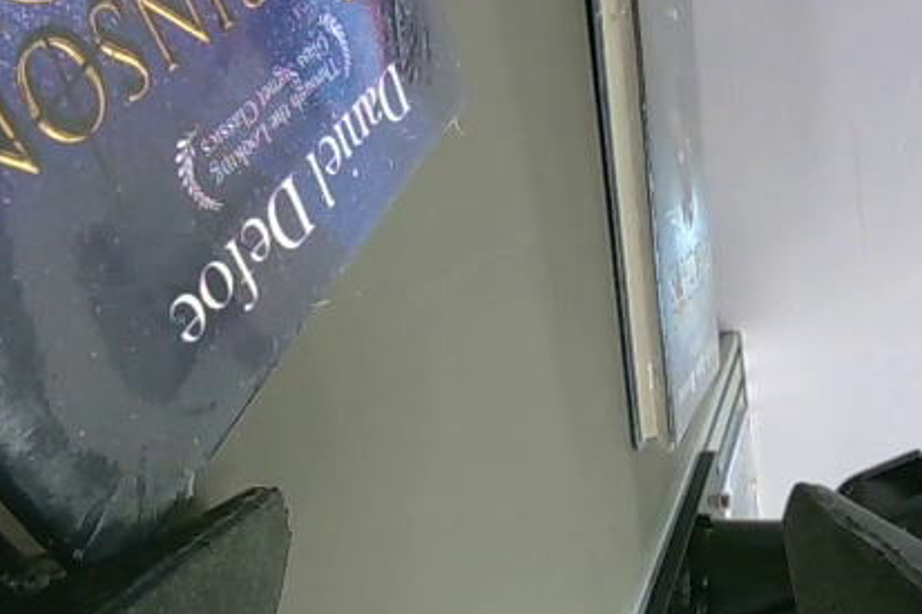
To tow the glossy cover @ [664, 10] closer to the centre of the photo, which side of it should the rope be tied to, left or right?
Left
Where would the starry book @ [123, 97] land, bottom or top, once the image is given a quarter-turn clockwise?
Top
